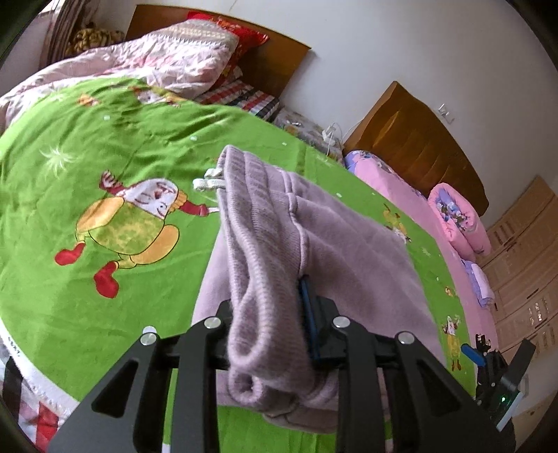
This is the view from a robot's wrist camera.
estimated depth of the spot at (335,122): 1.428 meters
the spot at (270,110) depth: 1.091 meters
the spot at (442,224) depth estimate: 1.262 meters
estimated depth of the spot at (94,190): 0.155 meters
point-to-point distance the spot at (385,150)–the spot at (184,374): 1.657 meters
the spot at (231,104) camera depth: 0.933 meters
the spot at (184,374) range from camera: 0.050 meters
